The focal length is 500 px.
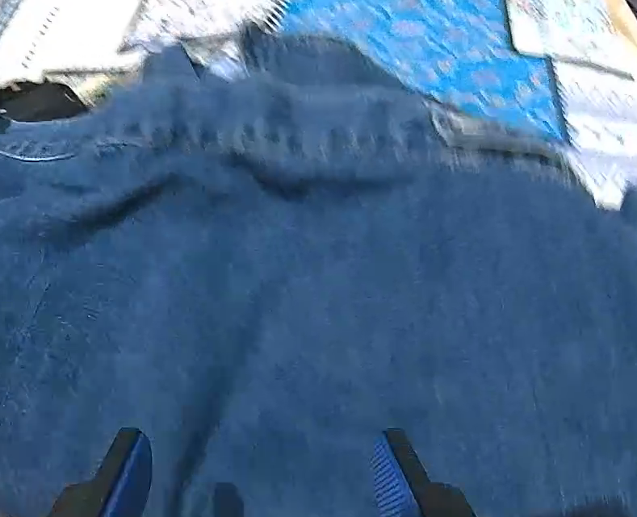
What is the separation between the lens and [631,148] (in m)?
0.300

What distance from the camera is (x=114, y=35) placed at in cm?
48.1

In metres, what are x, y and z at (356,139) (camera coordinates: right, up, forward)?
(0.019, 0.057, 0.235)

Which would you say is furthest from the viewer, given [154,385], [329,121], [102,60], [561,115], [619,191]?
[102,60]

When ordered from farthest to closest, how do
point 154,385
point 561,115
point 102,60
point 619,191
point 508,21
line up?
1. point 102,60
2. point 508,21
3. point 561,115
4. point 619,191
5. point 154,385

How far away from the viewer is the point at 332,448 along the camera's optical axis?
0.168 metres

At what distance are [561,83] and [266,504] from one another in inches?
14.46

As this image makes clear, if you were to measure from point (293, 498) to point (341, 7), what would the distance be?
1.403ft

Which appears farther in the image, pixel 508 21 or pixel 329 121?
pixel 508 21

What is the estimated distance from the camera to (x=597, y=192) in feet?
0.892

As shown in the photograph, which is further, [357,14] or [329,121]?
[357,14]

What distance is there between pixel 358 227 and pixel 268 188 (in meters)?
0.046

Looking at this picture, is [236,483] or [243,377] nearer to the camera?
[236,483]

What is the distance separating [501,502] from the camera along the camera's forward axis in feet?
0.474

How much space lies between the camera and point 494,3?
414 mm

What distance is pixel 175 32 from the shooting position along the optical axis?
481 millimetres

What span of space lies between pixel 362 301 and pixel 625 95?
12.22 inches

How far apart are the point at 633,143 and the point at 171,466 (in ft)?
1.165

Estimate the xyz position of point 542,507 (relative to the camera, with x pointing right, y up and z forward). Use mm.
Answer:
(77, -79, 139)

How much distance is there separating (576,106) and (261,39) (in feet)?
0.779

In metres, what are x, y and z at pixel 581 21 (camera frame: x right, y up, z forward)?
(0.256, 0.232, 0.392)

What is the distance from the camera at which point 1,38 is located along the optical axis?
0.496m

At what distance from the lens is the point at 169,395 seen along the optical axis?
175mm
